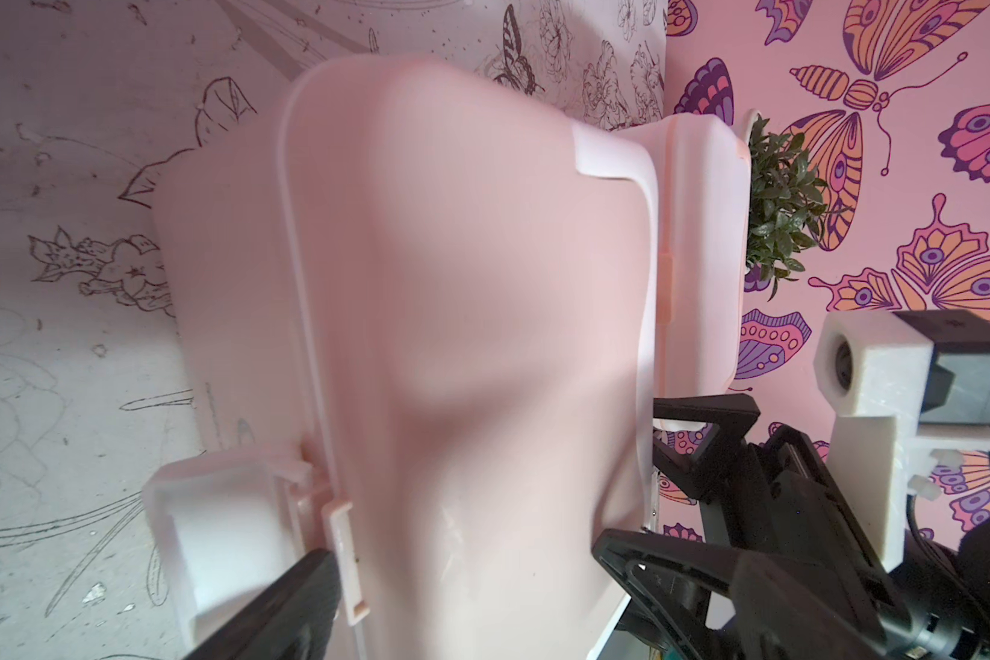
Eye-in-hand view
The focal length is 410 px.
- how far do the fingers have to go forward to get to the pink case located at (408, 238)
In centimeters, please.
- Something like 1.8 centimeters.
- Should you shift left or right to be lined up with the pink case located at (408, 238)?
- My answer: left.
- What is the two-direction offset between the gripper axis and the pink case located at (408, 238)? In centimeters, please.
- The gripper should go 2.6 centimeters left and 7.0 centimeters up.
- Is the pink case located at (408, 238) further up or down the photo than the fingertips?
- In the photo, the pink case located at (408, 238) appears further up.
